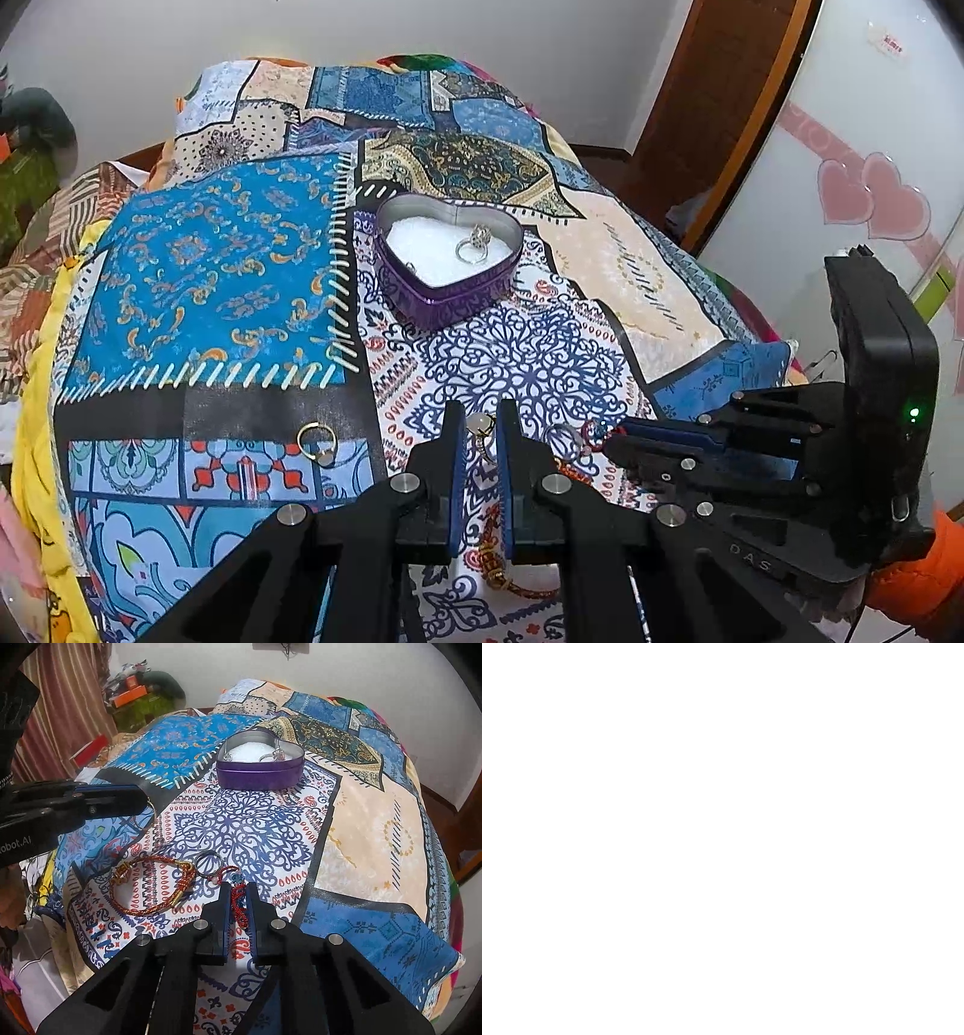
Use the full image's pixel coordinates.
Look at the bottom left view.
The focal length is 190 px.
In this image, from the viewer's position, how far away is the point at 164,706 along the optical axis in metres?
1.271

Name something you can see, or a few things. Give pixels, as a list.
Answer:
- red beaded strand [239, 905]
- braided red bracelet [147, 884]

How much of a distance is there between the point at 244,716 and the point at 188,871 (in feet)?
1.099

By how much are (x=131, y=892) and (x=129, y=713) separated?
171.0cm

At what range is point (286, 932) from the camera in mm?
71

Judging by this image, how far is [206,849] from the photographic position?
144 millimetres

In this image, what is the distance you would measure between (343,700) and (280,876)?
2.755 ft

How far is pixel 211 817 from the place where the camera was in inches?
6.15

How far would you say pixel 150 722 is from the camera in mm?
973

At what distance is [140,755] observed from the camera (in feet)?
0.772

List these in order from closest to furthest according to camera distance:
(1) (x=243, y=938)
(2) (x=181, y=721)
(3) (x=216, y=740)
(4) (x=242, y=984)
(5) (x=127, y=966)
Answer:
(5) (x=127, y=966) < (4) (x=242, y=984) < (1) (x=243, y=938) < (3) (x=216, y=740) < (2) (x=181, y=721)

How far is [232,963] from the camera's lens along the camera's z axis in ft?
0.288

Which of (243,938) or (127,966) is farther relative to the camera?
(243,938)

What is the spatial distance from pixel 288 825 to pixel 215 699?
5.497 feet

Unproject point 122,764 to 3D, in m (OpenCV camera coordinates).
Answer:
(-0.171, -0.118, 0.227)

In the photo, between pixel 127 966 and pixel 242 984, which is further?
pixel 242 984

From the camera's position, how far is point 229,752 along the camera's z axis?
202mm

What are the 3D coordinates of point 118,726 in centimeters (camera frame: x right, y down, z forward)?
(-110.6, -109.7, 124.7)
